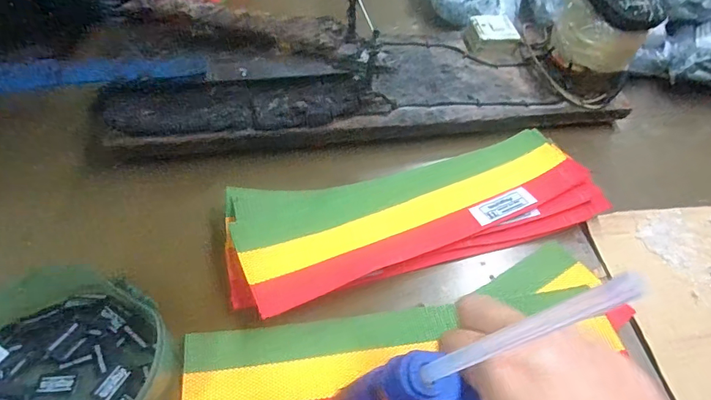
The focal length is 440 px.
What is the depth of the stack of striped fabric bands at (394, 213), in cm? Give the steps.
Edges: (225, 262), (600, 189)
Real size: about 32.1 cm
Apparent size = sqrt((600 - 225)^2 + (262 - 189)^2) = 382 px
Depth = focal length * real size / apparent size = 440 * 32.1 / 382 = 37.0 cm
